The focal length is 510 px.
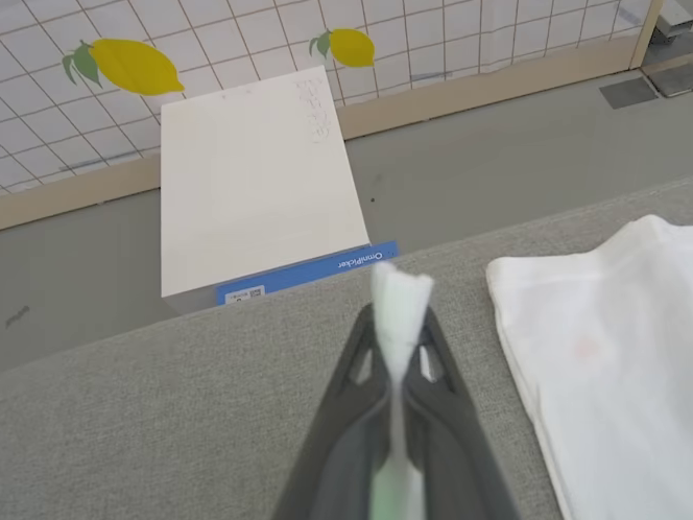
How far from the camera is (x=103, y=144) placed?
725 mm

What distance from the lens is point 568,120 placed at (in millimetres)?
751

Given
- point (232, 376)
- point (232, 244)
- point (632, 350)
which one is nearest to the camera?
point (632, 350)

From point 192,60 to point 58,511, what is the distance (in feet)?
1.802

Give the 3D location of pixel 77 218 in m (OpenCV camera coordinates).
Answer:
(-0.418, -0.064, 0.820)

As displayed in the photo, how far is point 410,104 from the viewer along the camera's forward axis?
29.88 inches

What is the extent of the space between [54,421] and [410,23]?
1.937 feet

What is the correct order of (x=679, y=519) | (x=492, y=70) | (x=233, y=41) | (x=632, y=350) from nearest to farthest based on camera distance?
1. (x=679, y=519)
2. (x=632, y=350)
3. (x=233, y=41)
4. (x=492, y=70)

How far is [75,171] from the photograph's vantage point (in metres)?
0.754

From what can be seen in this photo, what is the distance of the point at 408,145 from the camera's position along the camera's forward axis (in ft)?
2.563

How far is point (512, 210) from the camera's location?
0.689 m

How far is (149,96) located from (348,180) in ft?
0.978

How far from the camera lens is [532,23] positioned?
2.227 ft

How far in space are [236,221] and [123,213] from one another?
0.325 metres

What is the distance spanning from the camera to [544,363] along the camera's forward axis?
0.697ft

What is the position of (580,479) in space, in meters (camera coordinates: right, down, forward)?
(0.089, 0.083, 0.185)

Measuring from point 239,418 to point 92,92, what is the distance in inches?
22.39

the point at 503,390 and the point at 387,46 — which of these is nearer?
the point at 503,390

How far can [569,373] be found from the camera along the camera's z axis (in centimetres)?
20.9

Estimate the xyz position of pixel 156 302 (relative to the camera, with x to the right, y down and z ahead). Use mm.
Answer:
(-260, 58, 713)

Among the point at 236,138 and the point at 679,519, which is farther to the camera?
the point at 236,138

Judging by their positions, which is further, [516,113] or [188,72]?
[516,113]

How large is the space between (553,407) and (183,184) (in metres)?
0.520
